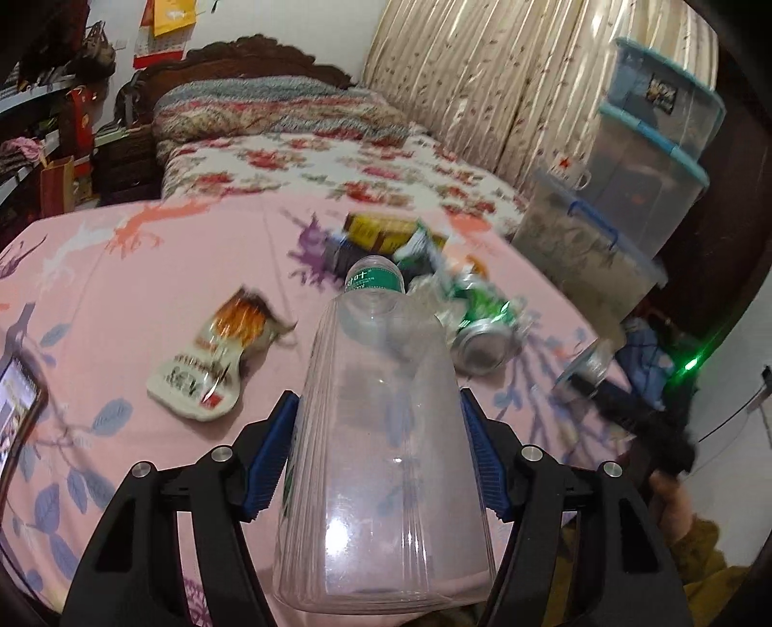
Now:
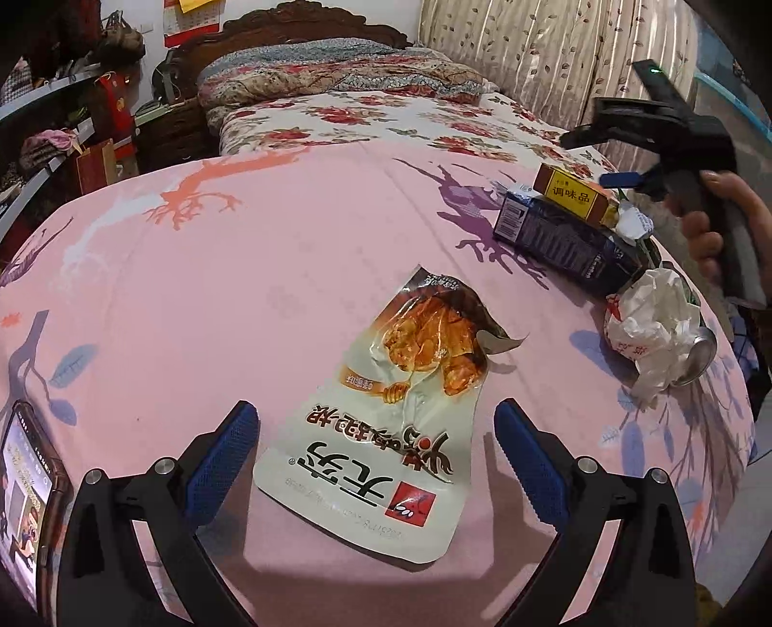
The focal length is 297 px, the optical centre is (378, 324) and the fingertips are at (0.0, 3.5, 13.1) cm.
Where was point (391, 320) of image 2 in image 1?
[221, 312]
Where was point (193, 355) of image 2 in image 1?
[126, 331]
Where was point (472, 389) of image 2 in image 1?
[256, 350]
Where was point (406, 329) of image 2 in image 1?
[226, 316]
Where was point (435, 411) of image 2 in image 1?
[232, 356]
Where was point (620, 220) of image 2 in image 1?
[400, 246]
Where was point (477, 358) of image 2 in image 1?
[264, 333]
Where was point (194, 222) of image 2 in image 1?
[135, 254]
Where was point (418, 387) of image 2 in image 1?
[224, 345]
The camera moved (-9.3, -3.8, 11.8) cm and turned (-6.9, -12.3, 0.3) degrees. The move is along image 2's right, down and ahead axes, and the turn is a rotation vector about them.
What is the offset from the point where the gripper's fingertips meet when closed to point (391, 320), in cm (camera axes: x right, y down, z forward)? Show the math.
In image 1: (221, 312)
Lens distortion: too large to triangulate
Estimated depth ~ 14.2 cm
Right of the camera = (x - centre x) * depth / focal length = (391 - 378) * 14.2 / 297 = 0.6 cm
Down from the camera = (y - centre y) * depth / focal length = (320 - 324) * 14.2 / 297 = -0.2 cm
Offset = (right, down, depth) - fingertips = (0.6, -0.2, 14.2) - (0.0, 3.5, 13.1) = (0.6, -3.7, 1.1) cm
Would closing now pinch that exact spot? no
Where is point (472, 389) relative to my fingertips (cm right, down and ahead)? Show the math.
In image 1: (256, 350)
Lens distortion: too large to triangulate
Estimated depth ~ 13.3 cm
Right of the camera ~ 4.4 cm
Down from the camera ~ 3.1 cm
Offset = (right, down, depth) - fingertips = (4.4, 3.1, 13.3) - (0.0, 3.5, 13.1) = (4.4, -0.4, 0.2) cm
Would closing now pinch that exact spot? maybe
